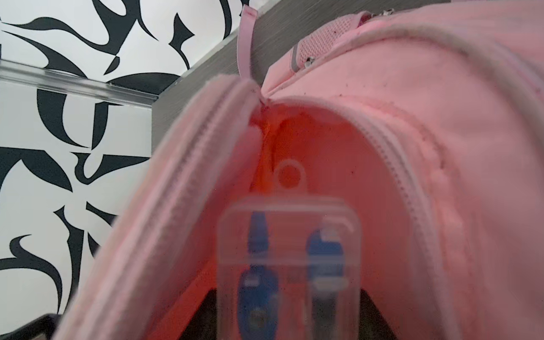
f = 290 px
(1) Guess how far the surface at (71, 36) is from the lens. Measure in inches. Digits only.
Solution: 20.4
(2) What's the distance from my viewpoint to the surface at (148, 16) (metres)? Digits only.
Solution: 0.471
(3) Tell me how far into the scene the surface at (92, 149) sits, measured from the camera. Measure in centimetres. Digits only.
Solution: 69.0
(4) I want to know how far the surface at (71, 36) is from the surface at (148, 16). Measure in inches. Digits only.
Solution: 6.3
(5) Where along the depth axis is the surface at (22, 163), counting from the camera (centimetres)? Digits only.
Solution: 61.4
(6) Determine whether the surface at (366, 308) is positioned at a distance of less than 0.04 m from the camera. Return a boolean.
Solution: False
